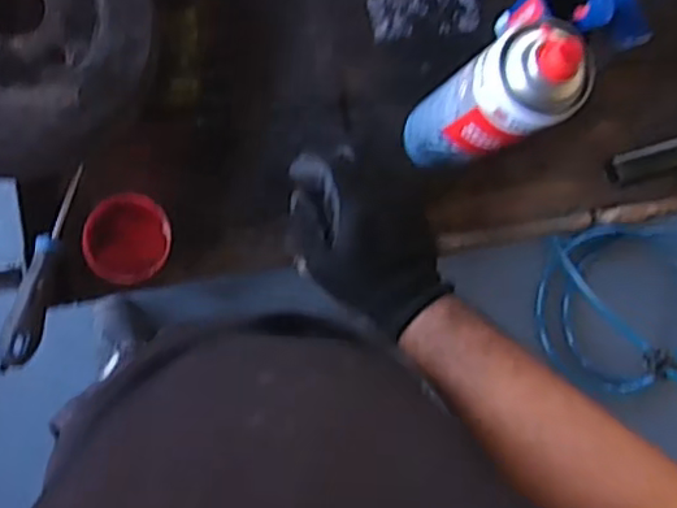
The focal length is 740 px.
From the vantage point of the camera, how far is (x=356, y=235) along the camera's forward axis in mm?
542

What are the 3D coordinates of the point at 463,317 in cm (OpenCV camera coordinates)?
(8.5, 4.3, 53.3)

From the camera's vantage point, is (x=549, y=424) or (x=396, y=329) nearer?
(x=549, y=424)

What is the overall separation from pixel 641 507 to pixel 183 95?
1.455ft

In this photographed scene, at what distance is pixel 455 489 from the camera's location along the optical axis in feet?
1.095

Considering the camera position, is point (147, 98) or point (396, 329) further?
point (147, 98)

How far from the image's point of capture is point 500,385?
491 mm

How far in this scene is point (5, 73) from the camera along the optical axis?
1.660ft

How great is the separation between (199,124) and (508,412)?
0.334m

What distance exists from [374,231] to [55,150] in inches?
9.71

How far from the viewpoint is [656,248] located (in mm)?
1556

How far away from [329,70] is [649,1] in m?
0.310

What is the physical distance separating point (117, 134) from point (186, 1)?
0.128 metres

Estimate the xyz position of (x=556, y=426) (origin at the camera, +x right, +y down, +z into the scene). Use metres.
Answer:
(0.127, 0.100, 0.461)

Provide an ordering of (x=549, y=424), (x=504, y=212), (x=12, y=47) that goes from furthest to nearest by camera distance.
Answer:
(x=504, y=212)
(x=12, y=47)
(x=549, y=424)

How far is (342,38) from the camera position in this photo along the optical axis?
2.109 ft

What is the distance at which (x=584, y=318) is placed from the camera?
1.512 meters

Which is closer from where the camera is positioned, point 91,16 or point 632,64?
point 91,16

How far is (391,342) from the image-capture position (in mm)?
552

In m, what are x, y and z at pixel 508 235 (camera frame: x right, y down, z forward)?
(0.136, -0.017, 0.613)

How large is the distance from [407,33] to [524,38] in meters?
0.217

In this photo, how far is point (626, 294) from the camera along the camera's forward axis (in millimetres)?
1607

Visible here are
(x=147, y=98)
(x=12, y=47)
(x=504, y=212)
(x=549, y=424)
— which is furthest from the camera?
(x=504, y=212)
